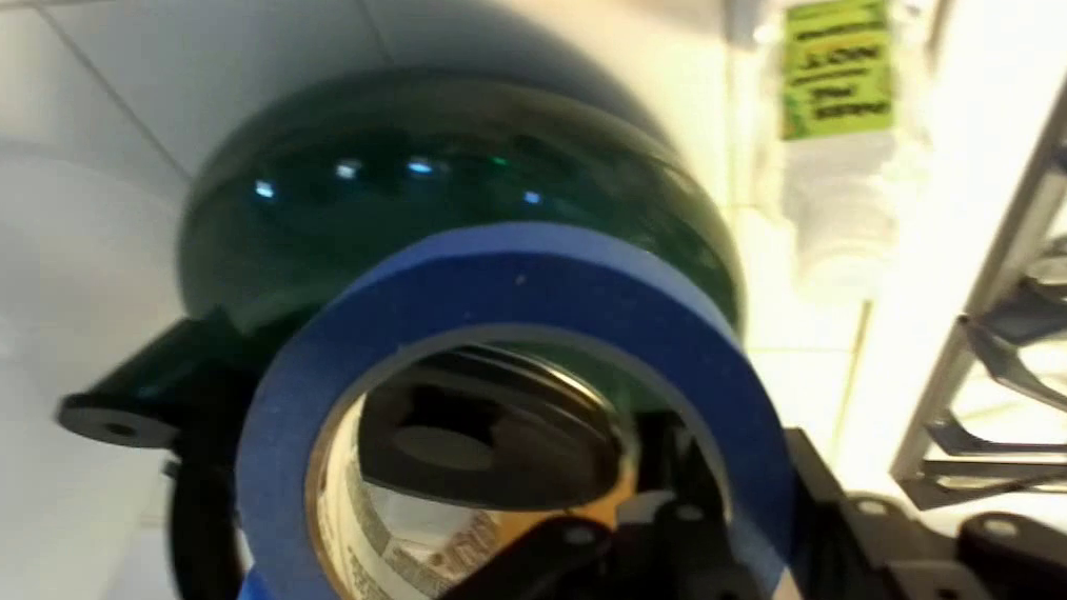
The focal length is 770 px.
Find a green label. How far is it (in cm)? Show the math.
Location: (836, 38)
Opposite edges: (784, 70), (890, 70)
Span in pixels = 890 - 784 = 106 px
True span ≈ 2.7 cm
Depth = focal length * true span / span in pixels = 770 * 2.7 / 106 = 19.6 cm
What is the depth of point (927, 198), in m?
0.310
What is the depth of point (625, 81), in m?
0.257
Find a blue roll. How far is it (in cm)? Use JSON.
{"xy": [505, 282], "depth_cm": 12.4}
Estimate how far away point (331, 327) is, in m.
0.128
